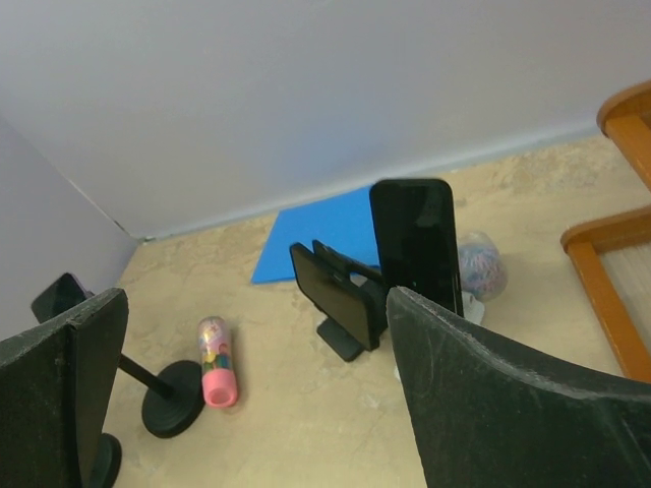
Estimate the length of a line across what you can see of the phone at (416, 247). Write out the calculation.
Actual size ≈ 7.5 cm
Edges: (377, 252), (455, 244)
Size in pixels = √((455 - 377)² + (252 - 244)²) = 78 px
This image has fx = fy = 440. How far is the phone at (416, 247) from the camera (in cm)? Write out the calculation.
Depth = focal length · actual size / size in pixels = 440 · 7.5 / 78 = 42.3 cm
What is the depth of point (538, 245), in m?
0.478
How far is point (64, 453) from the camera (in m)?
0.102
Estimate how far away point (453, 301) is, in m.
0.400
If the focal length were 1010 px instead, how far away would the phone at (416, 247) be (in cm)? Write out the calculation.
Depth = focal length · actual size / size in pixels = 1010 · 7.5 / 78 = 97.1 cm
